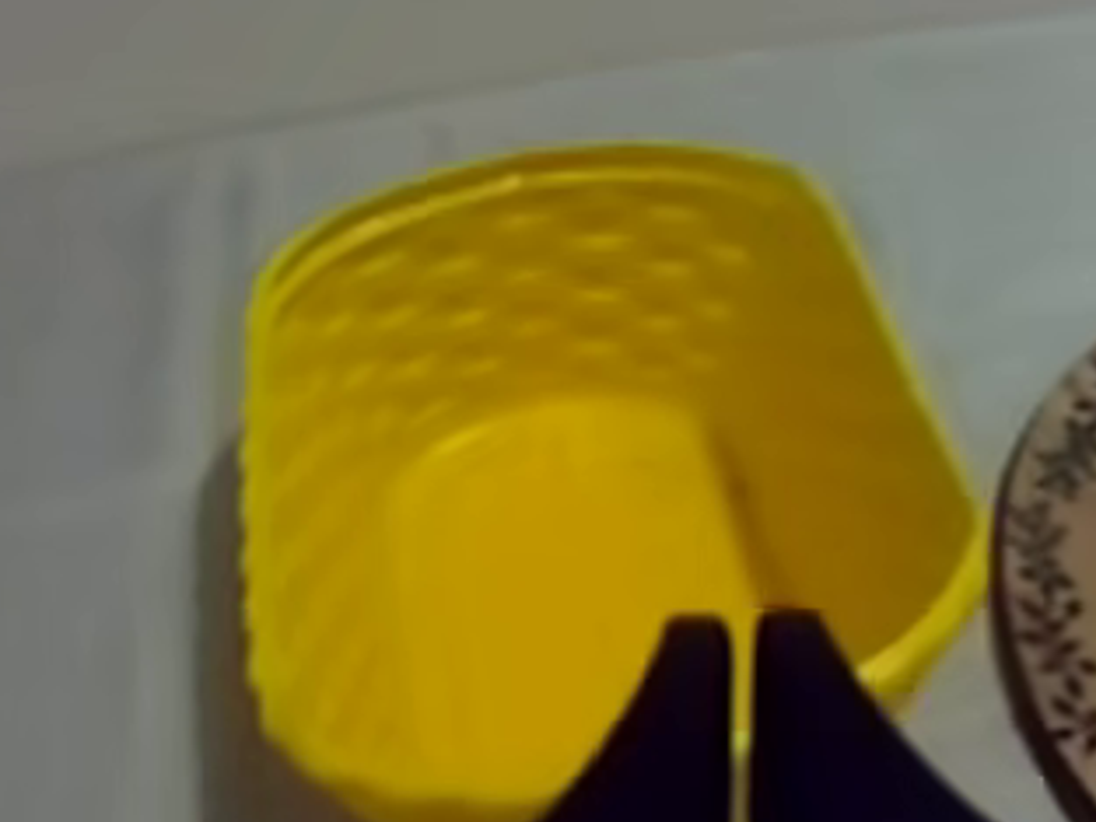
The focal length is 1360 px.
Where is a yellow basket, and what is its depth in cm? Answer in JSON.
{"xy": [590, 424], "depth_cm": 51.5}
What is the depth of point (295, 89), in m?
0.654
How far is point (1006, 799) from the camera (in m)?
0.408
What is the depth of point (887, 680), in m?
0.315
